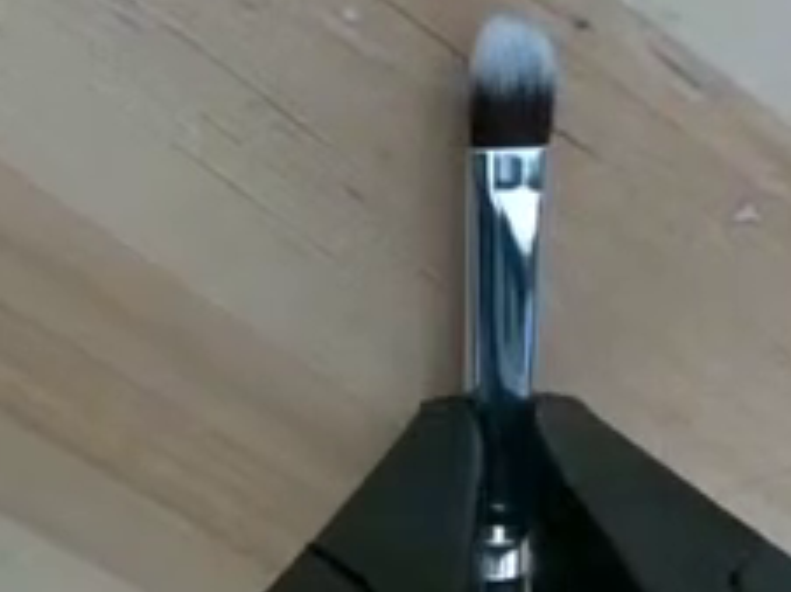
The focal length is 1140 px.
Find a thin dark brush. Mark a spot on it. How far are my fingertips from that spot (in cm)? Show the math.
Where the fingertips would meet: at (522, 464), depth ≈ 10.9 cm
Thin dark brush: at (516, 64), depth ≈ 9.5 cm
Forward = object depth - fingertip depth = 9.5 - 10.9 = -1.4 cm
Right of the fingertips ≈ -0.2 cm
Down from the fingertips ≈ -3.6 cm
Total distance = sqrt(forward^2 + right^2 + down^2) = sqrt((-1.4)^2 + (-0.2)^2 + (-3.6)^2) = 3.9 cm
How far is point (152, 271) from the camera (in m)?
0.101
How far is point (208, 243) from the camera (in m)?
0.101
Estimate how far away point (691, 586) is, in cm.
6.8
